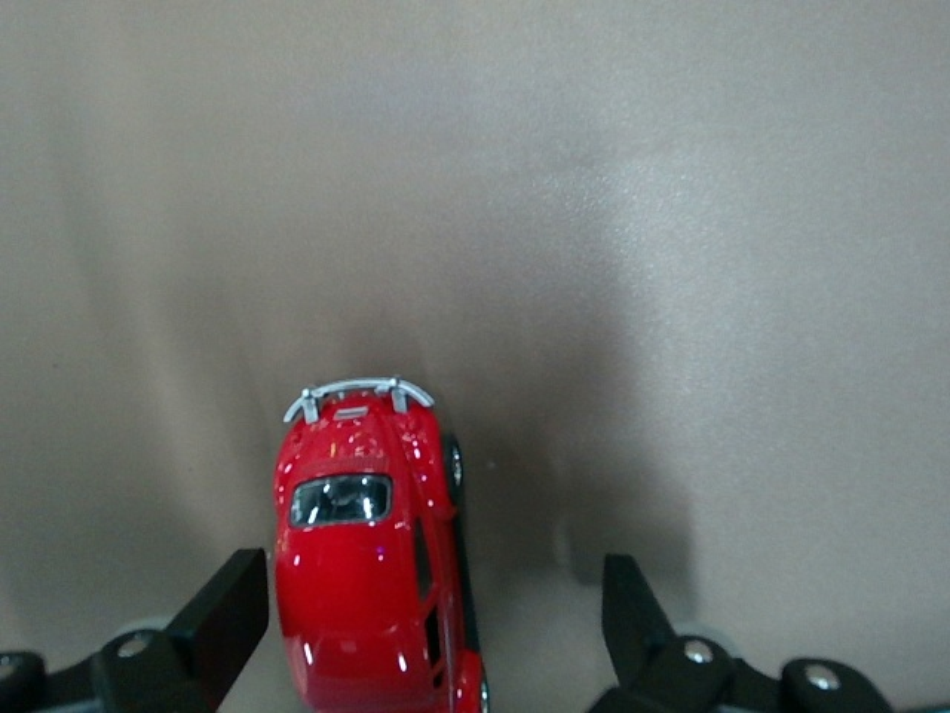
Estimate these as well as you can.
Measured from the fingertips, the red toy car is 4.7 cm away.
